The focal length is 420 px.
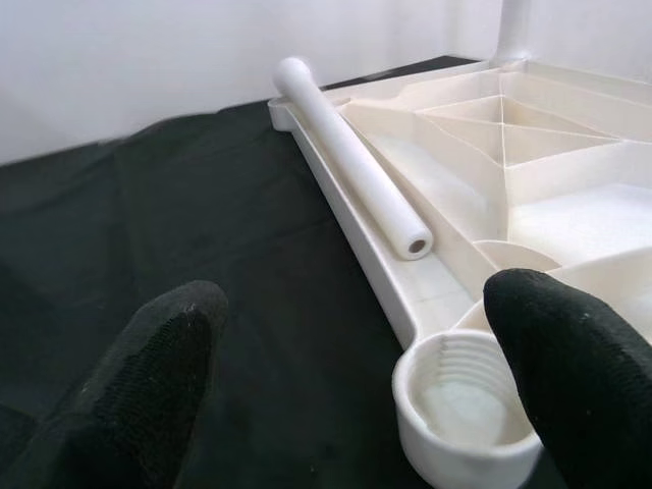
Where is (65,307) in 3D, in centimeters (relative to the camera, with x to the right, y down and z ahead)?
(-20.4, 4.9, 32.0)

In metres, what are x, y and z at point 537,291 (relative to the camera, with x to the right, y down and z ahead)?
(0.043, 0.010, 0.085)

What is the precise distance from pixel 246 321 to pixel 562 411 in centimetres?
22.5

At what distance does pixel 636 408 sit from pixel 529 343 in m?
0.02

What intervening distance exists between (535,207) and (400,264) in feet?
0.37

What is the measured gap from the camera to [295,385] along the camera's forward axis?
0.22m

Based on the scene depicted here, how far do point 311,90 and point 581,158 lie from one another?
256 mm

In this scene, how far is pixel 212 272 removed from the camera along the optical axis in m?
0.33

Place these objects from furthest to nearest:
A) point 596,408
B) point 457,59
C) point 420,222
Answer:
point 457,59
point 420,222
point 596,408

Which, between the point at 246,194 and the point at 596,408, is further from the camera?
the point at 246,194

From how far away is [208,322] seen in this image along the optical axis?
0.286ft

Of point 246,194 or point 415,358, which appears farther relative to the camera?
point 246,194

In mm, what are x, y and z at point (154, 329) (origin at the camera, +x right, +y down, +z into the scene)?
(-31, 15, 73)

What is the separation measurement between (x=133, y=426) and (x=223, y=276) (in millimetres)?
266

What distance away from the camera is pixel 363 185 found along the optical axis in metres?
0.30

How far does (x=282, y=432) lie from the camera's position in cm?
19.9

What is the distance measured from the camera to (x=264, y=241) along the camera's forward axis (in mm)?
350

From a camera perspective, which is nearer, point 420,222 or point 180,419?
point 180,419

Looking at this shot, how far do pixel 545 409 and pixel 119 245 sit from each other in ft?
1.25

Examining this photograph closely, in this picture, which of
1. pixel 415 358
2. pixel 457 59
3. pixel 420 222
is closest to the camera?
pixel 415 358

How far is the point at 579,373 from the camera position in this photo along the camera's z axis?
0.07m

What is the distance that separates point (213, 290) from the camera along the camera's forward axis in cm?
9.6

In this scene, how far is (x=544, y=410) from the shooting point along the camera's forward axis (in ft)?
0.25
